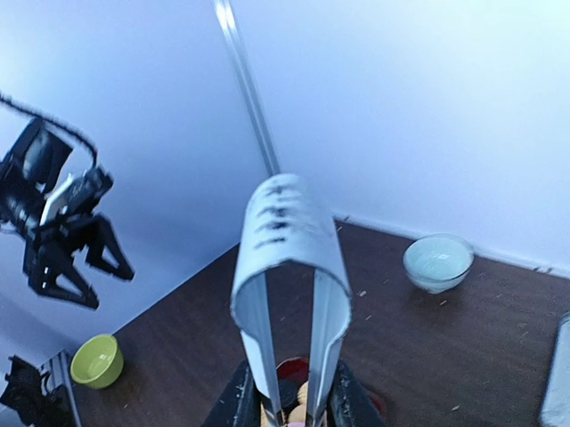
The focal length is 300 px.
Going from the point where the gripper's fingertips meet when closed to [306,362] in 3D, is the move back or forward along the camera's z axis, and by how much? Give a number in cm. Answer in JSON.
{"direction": "forward", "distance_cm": 29.4}

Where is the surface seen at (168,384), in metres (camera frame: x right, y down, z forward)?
(-0.198, 0.283, 0.412)

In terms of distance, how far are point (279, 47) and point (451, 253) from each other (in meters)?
0.550

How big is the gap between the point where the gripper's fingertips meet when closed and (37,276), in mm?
291

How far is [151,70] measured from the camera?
0.565 metres

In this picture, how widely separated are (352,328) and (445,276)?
17.4 cm

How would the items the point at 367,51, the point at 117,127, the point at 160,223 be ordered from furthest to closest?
1. the point at 160,223
2. the point at 117,127
3. the point at 367,51

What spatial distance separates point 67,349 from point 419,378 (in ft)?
2.372

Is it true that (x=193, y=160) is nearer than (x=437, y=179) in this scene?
No

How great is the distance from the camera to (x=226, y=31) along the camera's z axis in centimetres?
65.5

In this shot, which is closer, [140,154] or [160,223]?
[140,154]

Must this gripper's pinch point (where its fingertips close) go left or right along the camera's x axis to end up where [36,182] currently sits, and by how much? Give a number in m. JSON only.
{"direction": "left", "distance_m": 0.299}

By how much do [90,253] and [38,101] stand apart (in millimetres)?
369

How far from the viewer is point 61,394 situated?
0.393 m

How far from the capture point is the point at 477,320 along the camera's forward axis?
0.369 metres

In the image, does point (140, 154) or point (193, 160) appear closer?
point (140, 154)

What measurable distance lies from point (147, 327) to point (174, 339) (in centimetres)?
8.7

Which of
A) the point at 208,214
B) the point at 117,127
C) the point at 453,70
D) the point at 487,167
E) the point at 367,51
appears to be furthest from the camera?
the point at 208,214

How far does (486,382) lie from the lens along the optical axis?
285 millimetres

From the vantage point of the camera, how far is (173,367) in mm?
443

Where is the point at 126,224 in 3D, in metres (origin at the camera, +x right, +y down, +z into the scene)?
(-0.358, 0.029, 0.596)

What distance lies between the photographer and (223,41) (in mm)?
663

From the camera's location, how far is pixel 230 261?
27.08 inches

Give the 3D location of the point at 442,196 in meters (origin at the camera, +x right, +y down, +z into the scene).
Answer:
(0.288, -0.029, 0.521)

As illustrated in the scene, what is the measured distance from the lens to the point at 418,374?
0.334m

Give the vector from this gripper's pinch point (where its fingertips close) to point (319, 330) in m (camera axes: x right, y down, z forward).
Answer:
(0.006, -0.025, -0.022)

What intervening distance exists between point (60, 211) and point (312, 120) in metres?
0.541
